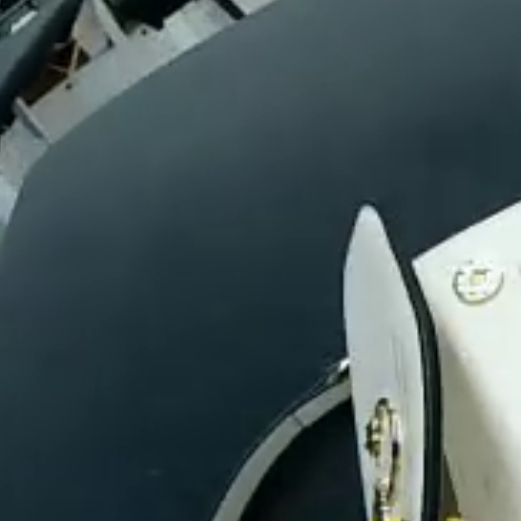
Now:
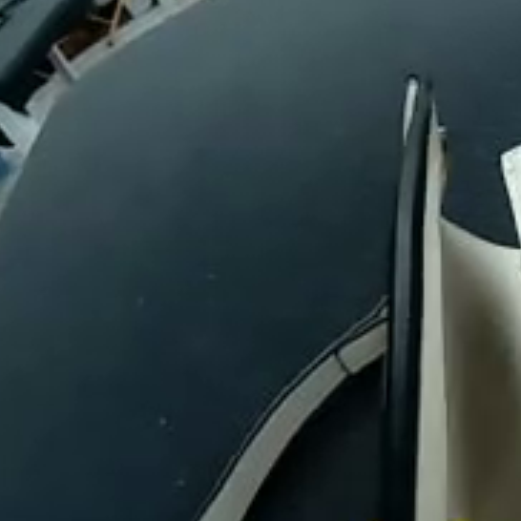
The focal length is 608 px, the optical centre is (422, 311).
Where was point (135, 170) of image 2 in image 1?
[111, 247]
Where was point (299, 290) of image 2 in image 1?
[259, 360]
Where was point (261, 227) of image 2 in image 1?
[225, 304]
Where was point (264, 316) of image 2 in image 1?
[233, 382]
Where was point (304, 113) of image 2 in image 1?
[256, 195]
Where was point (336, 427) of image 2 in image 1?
[294, 472]
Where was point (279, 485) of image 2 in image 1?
[253, 519]
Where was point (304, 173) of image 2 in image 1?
[258, 253]
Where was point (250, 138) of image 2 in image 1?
[210, 219]
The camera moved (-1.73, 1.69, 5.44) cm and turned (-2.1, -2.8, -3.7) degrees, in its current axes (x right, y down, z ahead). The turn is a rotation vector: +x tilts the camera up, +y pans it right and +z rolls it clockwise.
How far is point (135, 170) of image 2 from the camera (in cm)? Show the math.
In image 1: (111, 247)
Lens distortion: too large to triangulate
Estimated depth ≈ 37.4 cm
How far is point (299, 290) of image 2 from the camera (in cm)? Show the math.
In image 1: (259, 360)
Lens distortion: small
Without the rotation = (259, 360) rotated by (2.1, 2.8, 3.7) degrees = (289, 328)
Disparity in y = 328 - 290 = 38 px
Pixels from centre = 328 - 311 = 17 px
Depth = (focal length * move down - pixels from centre * move ahead) / disparity = (608 * 1.69 - 17 * 5.44) / 38 = (1027.52 - 92.48) / 38 = 935.04 / 38 = 24.6 cm
